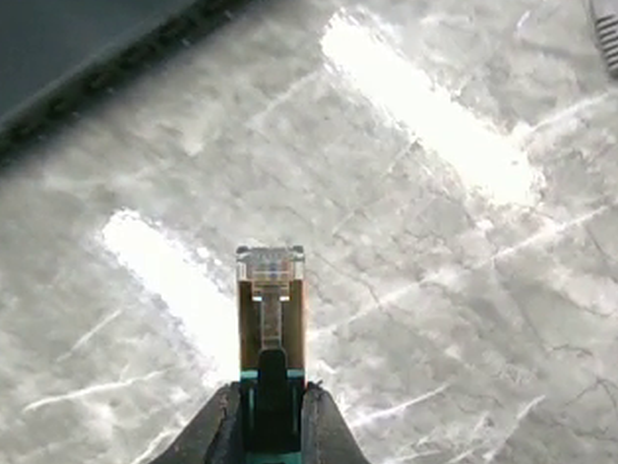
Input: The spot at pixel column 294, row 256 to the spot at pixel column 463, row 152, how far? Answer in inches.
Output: roughly 4 inches
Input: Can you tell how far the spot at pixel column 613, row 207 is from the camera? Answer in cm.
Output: roughly 22 centimeters
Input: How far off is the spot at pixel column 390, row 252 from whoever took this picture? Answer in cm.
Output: roughly 23 centimeters
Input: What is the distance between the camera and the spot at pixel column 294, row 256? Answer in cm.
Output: roughly 13 centimeters
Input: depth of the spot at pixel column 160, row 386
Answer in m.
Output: roughly 0.24 meters
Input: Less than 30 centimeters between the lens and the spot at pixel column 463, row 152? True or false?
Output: true
